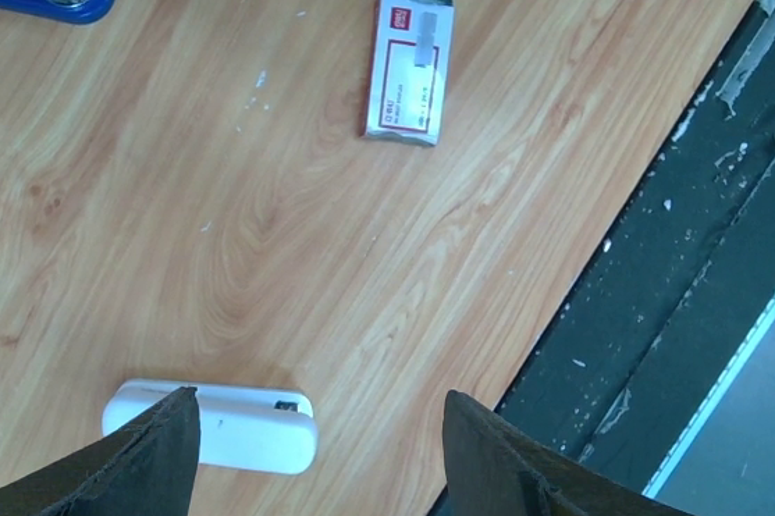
<question>How much lateral travel brings the tool tip in line with the box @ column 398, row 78? [inches]</question>
<answer>1.5 to the right</answer>
<question>By how much should the gripper move forward to bring its tips level with the box? [inches]</question>
<answer>8.3</answer>
